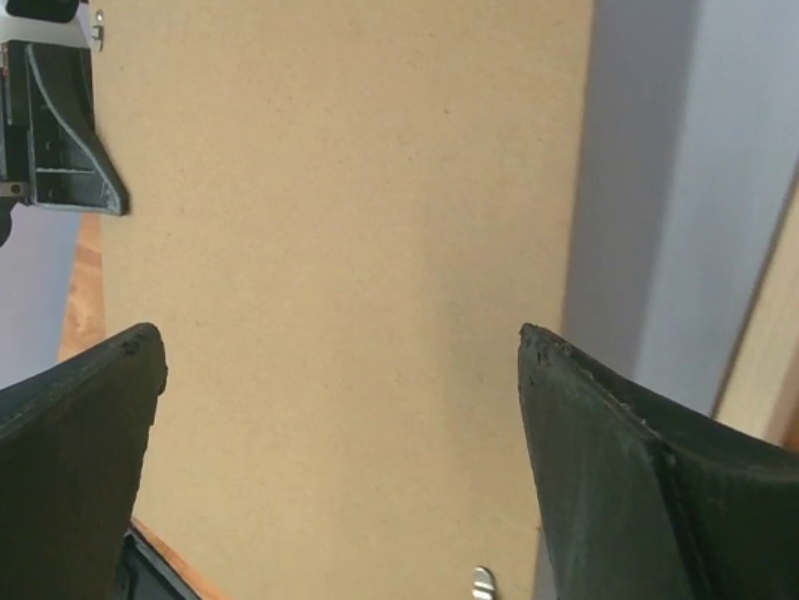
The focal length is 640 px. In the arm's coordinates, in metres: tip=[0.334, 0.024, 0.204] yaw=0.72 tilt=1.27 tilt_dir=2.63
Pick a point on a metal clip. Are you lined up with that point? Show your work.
Metal clip: at (484, 581)
Spot straight below the gripper: (670, 377)
Gap right in the picture ≈ -0.034 m
Gap up in the picture ≈ -0.072 m
Picture right, in the arm's axes = (cos(yaw), sin(yaw)) = (cos(0.72), sin(0.72)) = (0.752, 0.659)
Picture up, in the arm's axes = (-sin(yaw), cos(yaw)) = (-0.659, 0.752)
Move = gap right × picture right + gap up × picture up = -0.034 × (0.752, 0.659) + (-0.072) × (-0.659, 0.752) = (0.022, -0.077) m
Goal = tip + move = (0.334, 0.024) + (0.022, -0.077) = (0.356, -0.053) m
Distance to move = √(0.022² + (-0.077)²) = 0.080 m
Lined up (within 0.02 m)? 0.080 ≥ 0.02, so no
